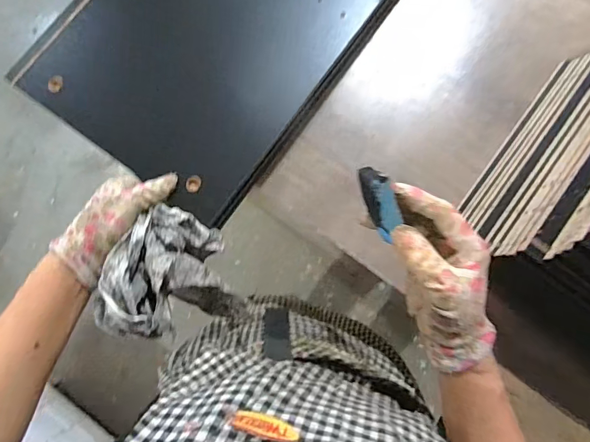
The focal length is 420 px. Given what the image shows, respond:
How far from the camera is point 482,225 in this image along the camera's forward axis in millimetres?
447

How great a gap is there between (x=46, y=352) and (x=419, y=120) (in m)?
0.48

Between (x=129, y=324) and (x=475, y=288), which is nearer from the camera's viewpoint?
(x=475, y=288)

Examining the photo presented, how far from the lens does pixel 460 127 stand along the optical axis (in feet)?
1.75

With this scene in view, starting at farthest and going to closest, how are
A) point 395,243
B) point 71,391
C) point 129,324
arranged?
1. point 71,391
2. point 129,324
3. point 395,243

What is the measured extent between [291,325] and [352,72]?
1.113 ft

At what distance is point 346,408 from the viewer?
306 mm

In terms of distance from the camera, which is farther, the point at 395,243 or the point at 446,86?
the point at 446,86

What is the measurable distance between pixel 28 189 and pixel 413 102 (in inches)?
56.73

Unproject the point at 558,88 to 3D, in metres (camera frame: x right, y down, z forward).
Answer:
(0.314, -0.158, 0.501)

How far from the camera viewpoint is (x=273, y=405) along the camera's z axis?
0.930 feet

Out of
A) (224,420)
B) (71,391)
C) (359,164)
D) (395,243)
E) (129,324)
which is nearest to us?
(224,420)

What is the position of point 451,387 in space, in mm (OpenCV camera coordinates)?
(129, 137, 346)

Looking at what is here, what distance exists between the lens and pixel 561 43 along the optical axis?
1.772 ft

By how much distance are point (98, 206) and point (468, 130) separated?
0.44 meters

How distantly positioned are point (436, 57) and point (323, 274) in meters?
0.92

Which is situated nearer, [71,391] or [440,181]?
[440,181]

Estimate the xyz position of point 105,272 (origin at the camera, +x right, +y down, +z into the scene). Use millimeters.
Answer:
(-171, 47, 378)

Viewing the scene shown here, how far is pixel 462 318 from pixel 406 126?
287 mm

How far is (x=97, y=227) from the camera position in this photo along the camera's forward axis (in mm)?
388

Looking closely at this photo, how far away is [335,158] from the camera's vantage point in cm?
51.8

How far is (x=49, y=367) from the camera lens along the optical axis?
0.38 metres

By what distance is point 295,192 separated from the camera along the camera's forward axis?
0.52 metres
